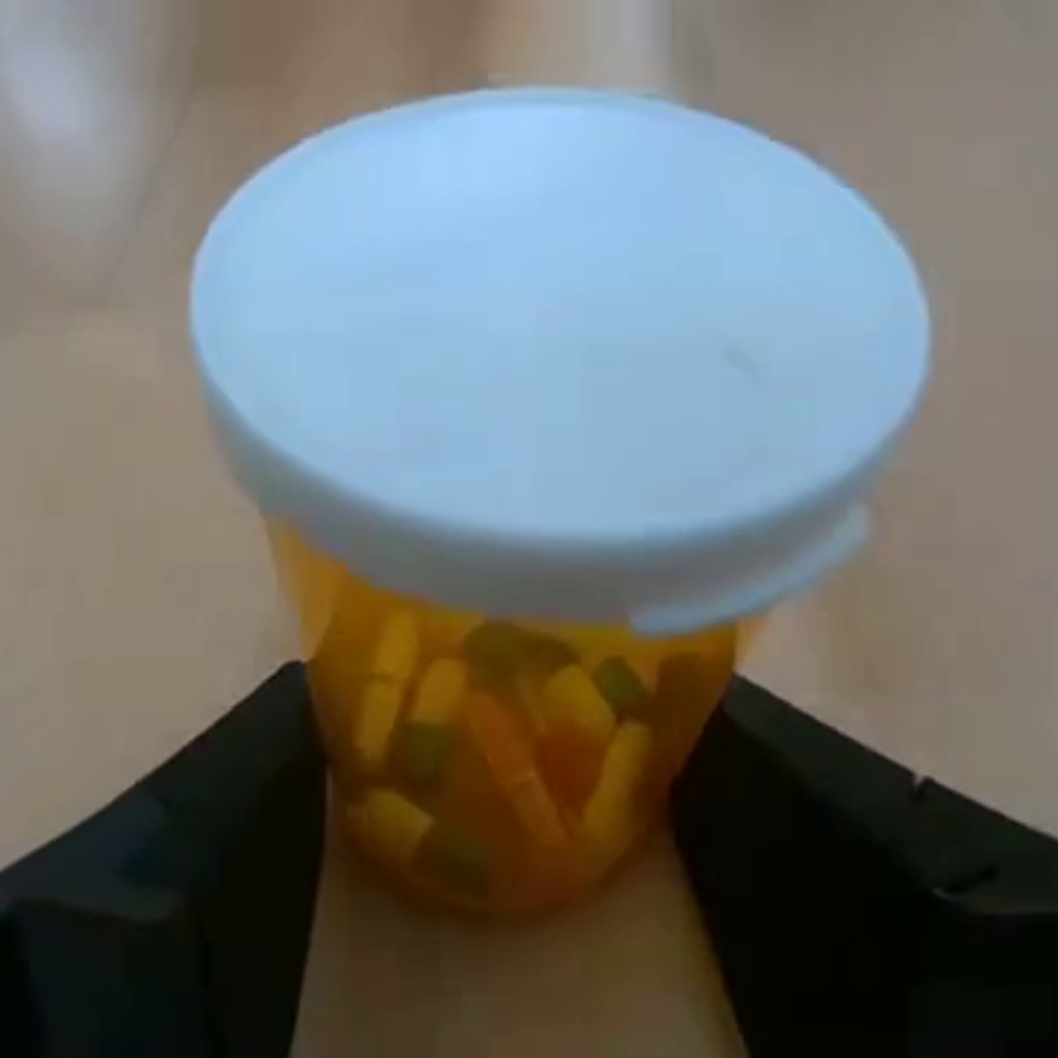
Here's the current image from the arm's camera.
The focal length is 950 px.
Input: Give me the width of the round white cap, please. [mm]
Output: 43
